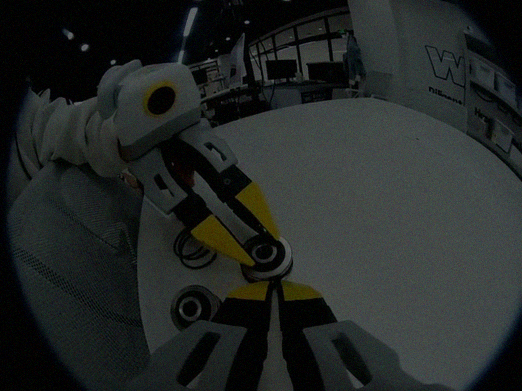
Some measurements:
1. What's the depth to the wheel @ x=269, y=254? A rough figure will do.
0.12 m
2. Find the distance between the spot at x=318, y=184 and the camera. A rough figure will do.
0.21 m
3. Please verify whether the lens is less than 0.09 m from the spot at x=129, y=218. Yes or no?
no
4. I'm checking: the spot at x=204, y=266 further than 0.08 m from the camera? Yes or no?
yes
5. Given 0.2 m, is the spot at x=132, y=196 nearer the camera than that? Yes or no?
no
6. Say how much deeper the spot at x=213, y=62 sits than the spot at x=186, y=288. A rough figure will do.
3.95 m
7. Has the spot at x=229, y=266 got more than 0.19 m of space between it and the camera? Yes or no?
no
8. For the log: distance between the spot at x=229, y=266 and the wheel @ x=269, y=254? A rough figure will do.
0.04 m
